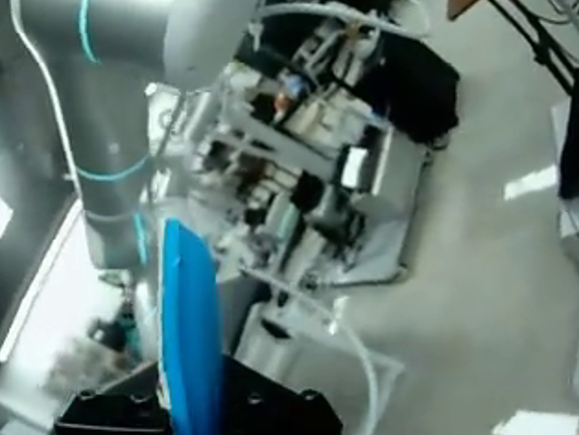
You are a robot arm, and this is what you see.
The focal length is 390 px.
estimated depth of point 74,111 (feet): 1.0
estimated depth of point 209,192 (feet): 12.7
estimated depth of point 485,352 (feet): 3.7
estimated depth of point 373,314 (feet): 6.0
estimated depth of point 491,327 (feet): 3.9
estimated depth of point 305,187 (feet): 7.7
